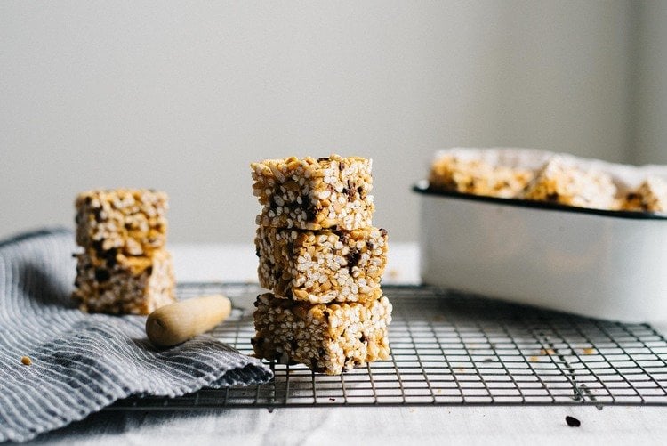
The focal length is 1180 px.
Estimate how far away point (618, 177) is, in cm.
61.1
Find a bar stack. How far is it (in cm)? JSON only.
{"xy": [320, 263], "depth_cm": 47.2}
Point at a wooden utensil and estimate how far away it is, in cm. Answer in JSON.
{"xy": [186, 319], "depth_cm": 50.3}
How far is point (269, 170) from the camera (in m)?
0.479
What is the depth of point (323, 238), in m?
0.472
